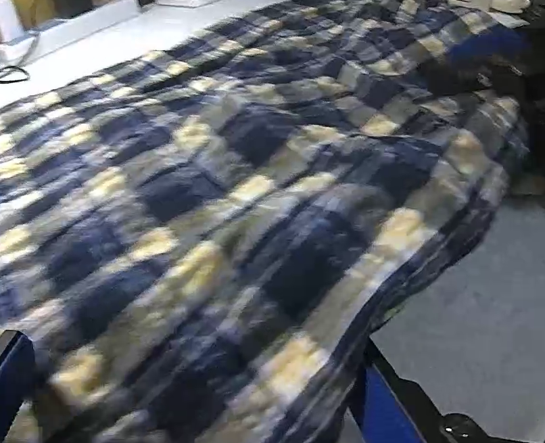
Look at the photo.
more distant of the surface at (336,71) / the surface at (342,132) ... surface at (336,71)
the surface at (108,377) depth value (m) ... 0.11
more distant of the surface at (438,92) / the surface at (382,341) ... surface at (438,92)
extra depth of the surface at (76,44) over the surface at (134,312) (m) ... 0.30
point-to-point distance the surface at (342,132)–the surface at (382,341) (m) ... 0.10
